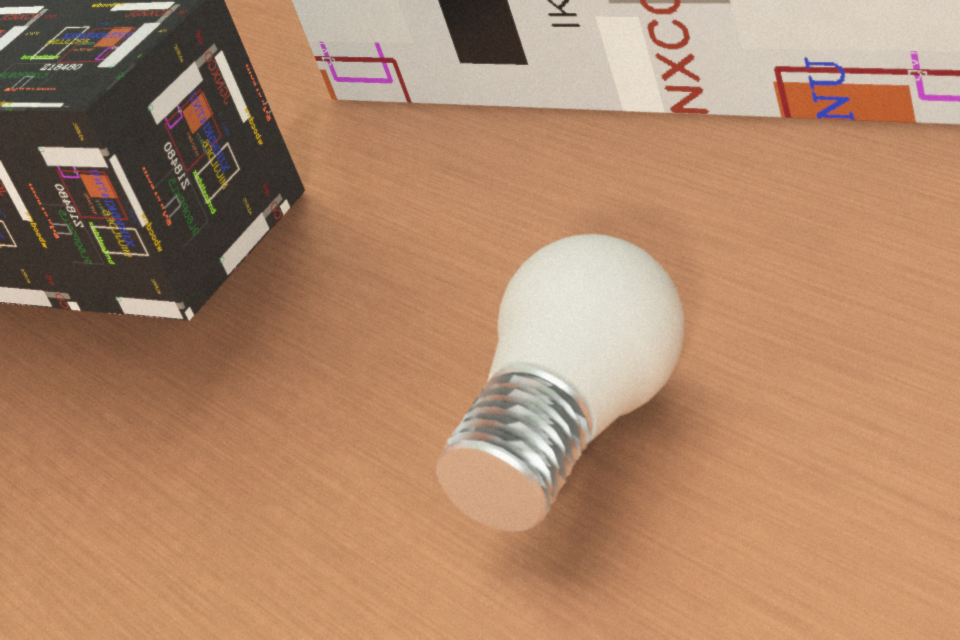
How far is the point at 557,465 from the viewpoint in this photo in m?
0.369

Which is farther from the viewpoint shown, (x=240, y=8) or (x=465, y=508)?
(x=240, y=8)

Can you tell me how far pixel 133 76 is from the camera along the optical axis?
0.471 meters

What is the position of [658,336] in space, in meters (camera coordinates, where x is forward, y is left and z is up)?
(0.387, -0.039, -0.004)

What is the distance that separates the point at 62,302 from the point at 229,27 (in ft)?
0.310

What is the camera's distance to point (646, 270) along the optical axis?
0.391 meters

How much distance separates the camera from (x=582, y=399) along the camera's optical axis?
37.6 cm

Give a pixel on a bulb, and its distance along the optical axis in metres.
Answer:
(561,374), 0.375 metres

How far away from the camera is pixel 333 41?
56.1 centimetres

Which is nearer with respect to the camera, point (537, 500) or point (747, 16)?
point (537, 500)

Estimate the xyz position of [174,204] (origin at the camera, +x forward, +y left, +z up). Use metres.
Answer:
(0.488, 0.083, 0.032)

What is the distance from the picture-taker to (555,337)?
38.0 cm

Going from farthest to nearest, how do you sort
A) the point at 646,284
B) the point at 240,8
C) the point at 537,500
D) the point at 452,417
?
the point at 240,8 → the point at 452,417 → the point at 646,284 → the point at 537,500

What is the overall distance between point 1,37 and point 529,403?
0.749ft

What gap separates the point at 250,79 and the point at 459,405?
0.444 ft

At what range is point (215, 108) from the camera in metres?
0.499

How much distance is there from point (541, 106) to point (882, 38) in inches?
4.51

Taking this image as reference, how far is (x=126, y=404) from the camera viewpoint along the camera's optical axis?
1.554 feet
